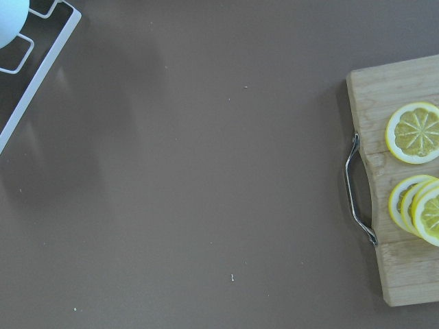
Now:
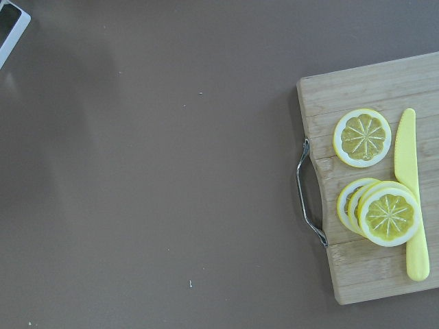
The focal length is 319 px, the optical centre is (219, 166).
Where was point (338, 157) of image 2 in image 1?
[391, 153]
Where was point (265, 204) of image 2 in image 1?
[311, 200]
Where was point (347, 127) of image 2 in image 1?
[401, 122]
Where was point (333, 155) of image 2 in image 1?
[385, 151]
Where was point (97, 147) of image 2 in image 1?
[143, 140]
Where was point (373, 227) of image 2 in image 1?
[429, 226]
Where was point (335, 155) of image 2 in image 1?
[387, 150]
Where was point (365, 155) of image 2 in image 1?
[421, 151]
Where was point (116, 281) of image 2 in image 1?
[160, 273]
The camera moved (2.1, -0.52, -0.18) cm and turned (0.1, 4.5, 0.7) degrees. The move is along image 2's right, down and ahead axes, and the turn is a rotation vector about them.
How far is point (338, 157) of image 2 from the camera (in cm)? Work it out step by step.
In image 1: (391, 153)
Lens distortion: small
With the camera's turn undone = (391, 153) rotated by (-0.1, -4.5, -0.7) degrees = (360, 152)
Shift in x = 360 - 338 = 22 px
Pixels from centre = 360 - 219 = 141 px
Depth = (focal length * move right - pixels from centre * move ahead) / shift = (319 * 2.1 - 141 * (-0.18)) / 22 = (669.9 - (-25.38)) / 22 = 695.28 / 22 = 31.6 cm
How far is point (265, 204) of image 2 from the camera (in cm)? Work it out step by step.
In image 1: (311, 200)
Lens distortion: small
With the camera's turn undone = (311, 200) rotated by (-0.1, -4.5, -0.7) degrees = (285, 199)
Shift in x = 285 - 265 = 20 px
Pixels from centre = 285 - 219 = 66 px
Depth = (focal length * move right - pixels from centre * move ahead) / shift = (319 * 2.1 - 66 * (-0.18)) / 20 = (669.9 - (-11.88)) / 20 = 681.78 / 20 = 34.1 cm
